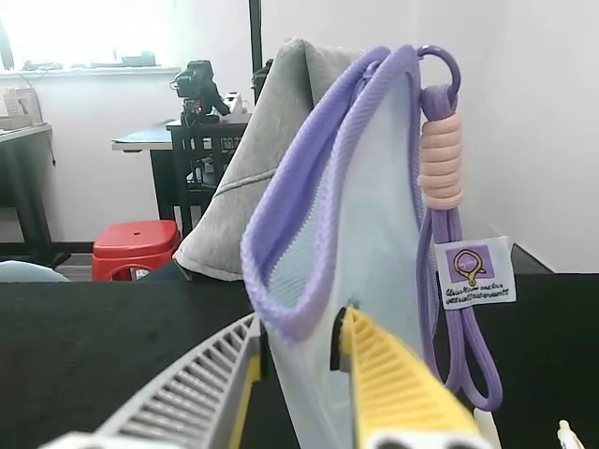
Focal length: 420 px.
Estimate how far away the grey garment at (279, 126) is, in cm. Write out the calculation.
True size ≈ 27.1 cm
Edges: (203, 273), (322, 47)
Apparent size = √((322 - 203)² + (273 - 47)²) = 255 px
Distance from the camera = focal length · true size / apparent size = 420 · 27.1 / 255 = 44.6 cm
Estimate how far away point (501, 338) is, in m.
0.35
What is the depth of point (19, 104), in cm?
200.8
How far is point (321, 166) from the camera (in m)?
0.12
